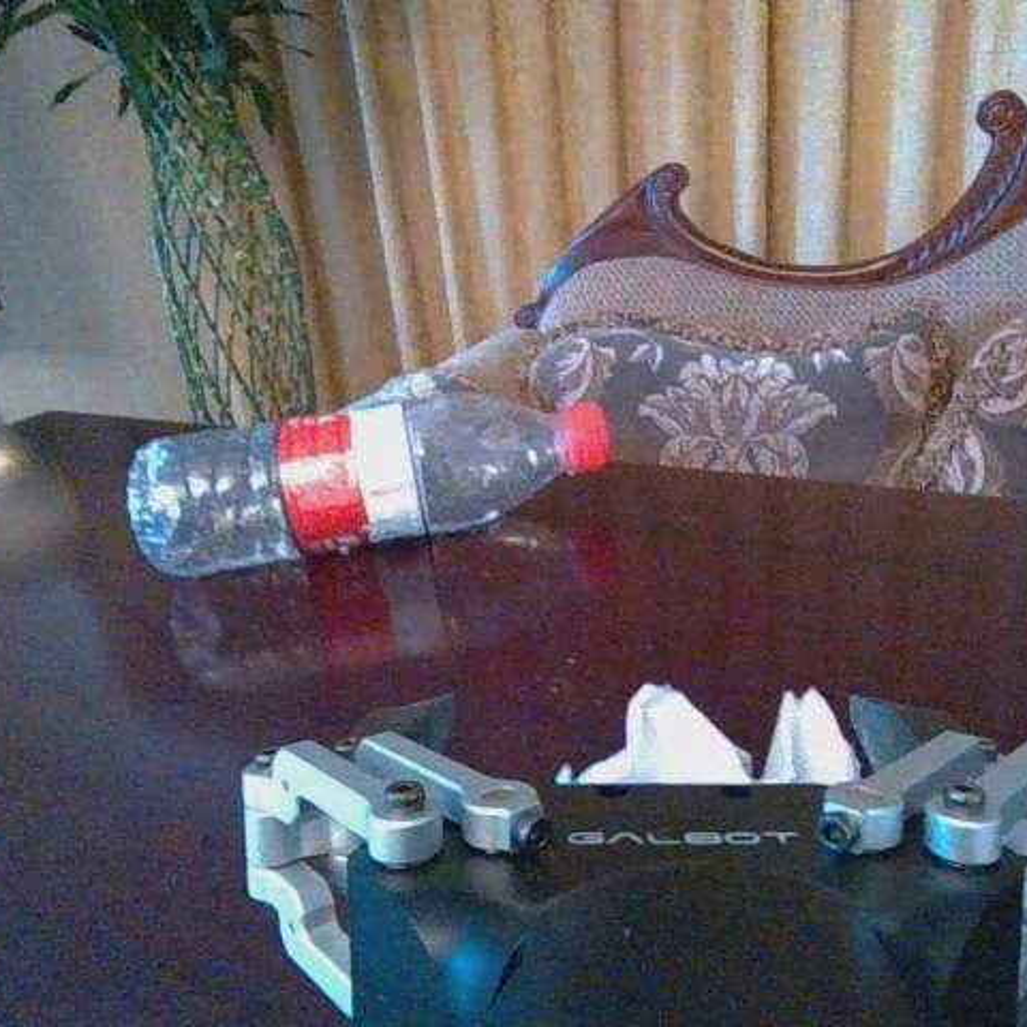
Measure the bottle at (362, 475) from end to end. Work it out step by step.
Physical span: about 20.8 cm
Endpoints: (129, 516), (607, 432)
Apparent span = sqrt((607 - 129)^2 + (516 - 432)^2) = 485 px
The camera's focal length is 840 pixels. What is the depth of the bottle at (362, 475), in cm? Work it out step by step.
Distance from the camera = focal length * physical span / apparent span = 840 * 20.8 / 485 = 36.0 cm
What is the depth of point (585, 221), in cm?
219.7
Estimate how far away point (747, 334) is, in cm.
140.7
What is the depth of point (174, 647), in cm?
32.2
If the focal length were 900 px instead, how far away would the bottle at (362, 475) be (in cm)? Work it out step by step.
Distance from the camera = focal length * physical span / apparent span = 900 * 20.8 / 485 = 38.6 cm
